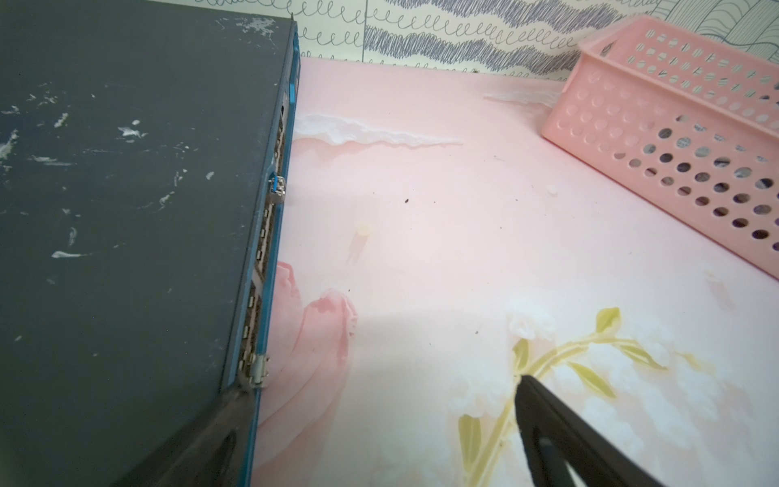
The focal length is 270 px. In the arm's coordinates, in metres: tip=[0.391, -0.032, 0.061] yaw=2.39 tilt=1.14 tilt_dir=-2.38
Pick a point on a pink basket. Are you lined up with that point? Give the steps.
Pink basket: at (666, 110)
Where the gripper would land if lowered vertically: (371, 415)
Gap right in the image ≈ 0.237 m
Gap up in the image ≈ 0.202 m
Image right, in the arm's axes = (cos(yaw), sin(yaw)) = (cos(2.39), sin(2.39)) = (-0.731, 0.683)
Image up, in the arm's axes = (-sin(yaw), cos(yaw)) = (-0.683, -0.731)
Move = gap right × image right + gap up × image up = 0.237 × (-0.731, 0.683) + 0.202 × (-0.683, -0.731) = (-0.311, 0.014) m
Target = tip + move = (0.391, -0.032) + (-0.311, 0.014) = (0.080, -0.018) m
Distance to move = √((-0.311)² + 0.014²) = 0.311 m
Lined up (within 0.02 m)? 0.311 ≥ 0.02, so no
